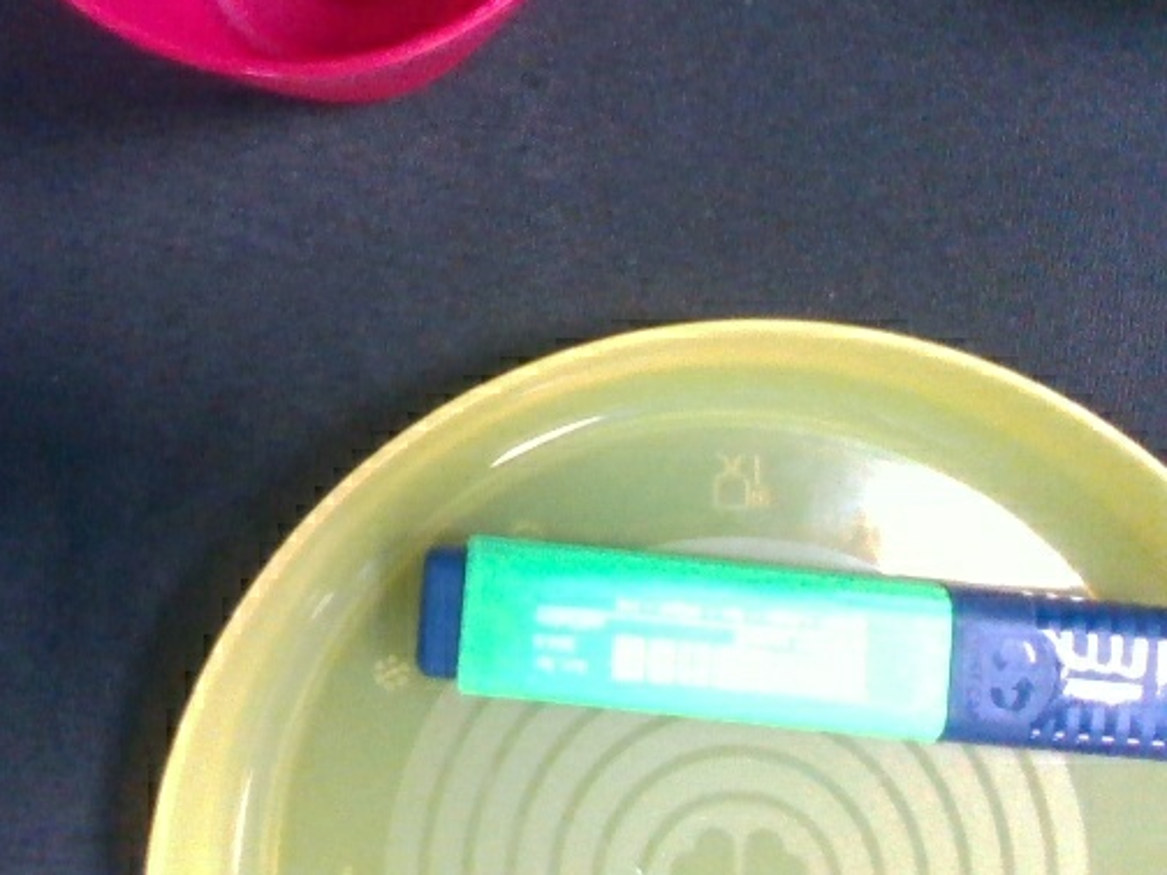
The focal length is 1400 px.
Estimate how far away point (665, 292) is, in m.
0.234
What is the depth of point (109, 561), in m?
0.235
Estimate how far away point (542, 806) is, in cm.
23.2
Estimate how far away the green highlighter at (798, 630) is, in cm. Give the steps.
Actual span ≈ 2.4 cm
Edge pixels: (787, 729), (805, 570)
Span in pixels = √((805 − 787)² + (729 − 570)²) = 160 px
Depth = focal length × actual span ÷ span in pixels = 1400 × 2.4 ÷ 160 = 21.0 cm
